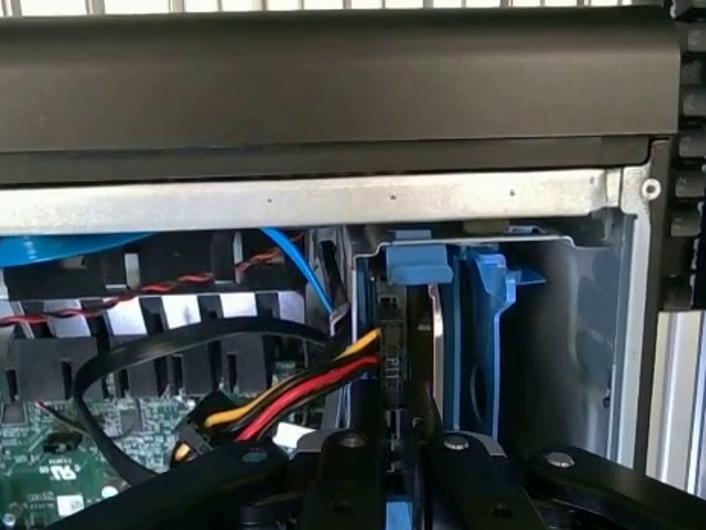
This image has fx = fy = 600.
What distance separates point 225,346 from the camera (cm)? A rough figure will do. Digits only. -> 22
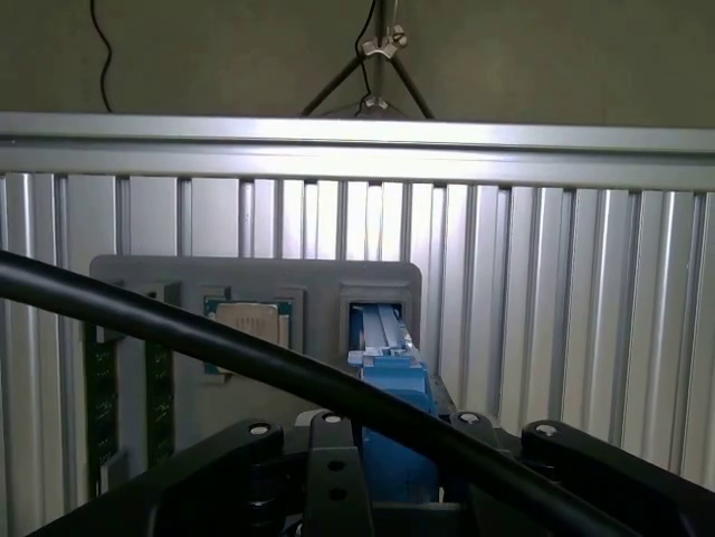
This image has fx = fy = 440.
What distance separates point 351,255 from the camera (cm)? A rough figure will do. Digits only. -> 27
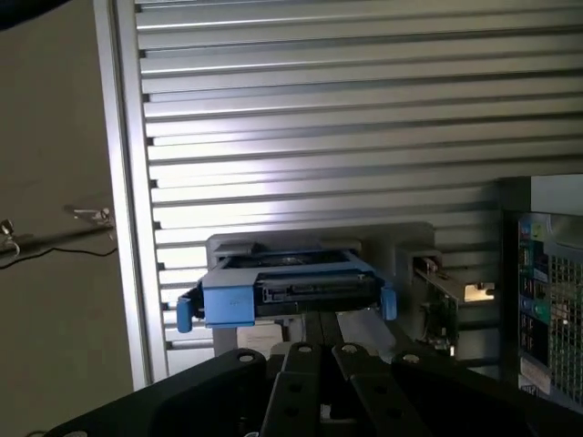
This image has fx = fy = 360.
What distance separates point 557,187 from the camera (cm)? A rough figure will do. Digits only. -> 26
